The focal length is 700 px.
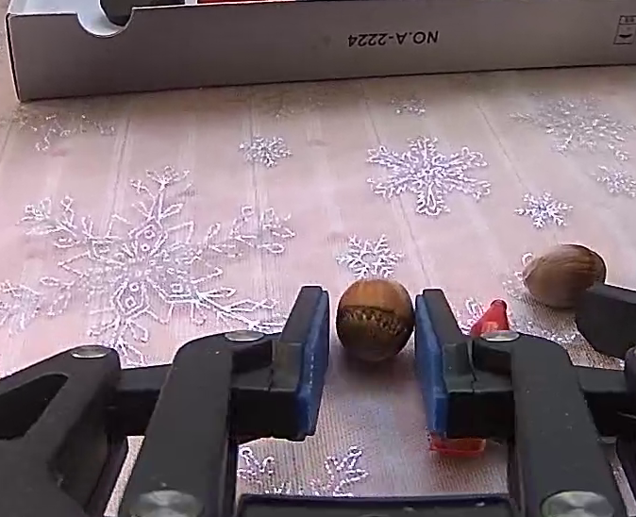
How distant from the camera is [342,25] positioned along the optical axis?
258 mm

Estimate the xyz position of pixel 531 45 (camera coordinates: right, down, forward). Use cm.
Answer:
(9.2, -9.0, 28.3)

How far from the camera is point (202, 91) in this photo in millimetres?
264

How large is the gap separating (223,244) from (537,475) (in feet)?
0.480

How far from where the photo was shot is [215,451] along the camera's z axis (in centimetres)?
7.7

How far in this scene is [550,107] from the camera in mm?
270

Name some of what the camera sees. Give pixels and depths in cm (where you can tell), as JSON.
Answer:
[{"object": "brown nut", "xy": [374, 321], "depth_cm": 16.2}, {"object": "grey box", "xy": [343, 44], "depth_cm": 26.4}, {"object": "red toy", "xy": [490, 318]}]

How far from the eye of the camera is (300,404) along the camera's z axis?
10.7 centimetres

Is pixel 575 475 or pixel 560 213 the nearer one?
pixel 575 475

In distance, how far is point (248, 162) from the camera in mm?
234

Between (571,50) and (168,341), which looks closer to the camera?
(168,341)

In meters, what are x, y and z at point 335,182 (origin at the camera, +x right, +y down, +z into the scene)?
(0.006, -0.025, 0.228)

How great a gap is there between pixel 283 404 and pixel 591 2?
248 millimetres

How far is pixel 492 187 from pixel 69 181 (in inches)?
5.51

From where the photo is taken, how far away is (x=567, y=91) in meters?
0.281

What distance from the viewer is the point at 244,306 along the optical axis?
18.7 centimetres

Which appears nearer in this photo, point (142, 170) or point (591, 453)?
point (591, 453)

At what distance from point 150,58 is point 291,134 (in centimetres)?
6.1
